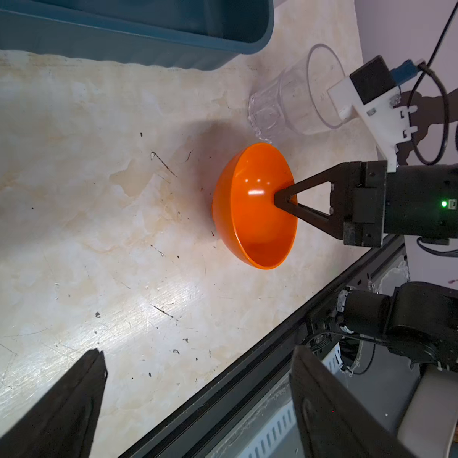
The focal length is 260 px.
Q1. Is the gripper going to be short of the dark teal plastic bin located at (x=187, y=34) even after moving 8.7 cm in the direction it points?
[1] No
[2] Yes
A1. [2]

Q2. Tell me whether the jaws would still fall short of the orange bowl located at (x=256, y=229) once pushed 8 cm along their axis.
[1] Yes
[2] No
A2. [1]

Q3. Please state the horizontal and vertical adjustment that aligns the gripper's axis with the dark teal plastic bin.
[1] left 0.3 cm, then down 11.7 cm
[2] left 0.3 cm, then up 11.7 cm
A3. [2]

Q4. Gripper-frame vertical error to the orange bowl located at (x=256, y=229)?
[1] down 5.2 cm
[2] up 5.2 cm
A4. [1]

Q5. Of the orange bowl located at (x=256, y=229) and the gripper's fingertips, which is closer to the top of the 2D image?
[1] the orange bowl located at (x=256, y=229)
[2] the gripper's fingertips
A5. [1]

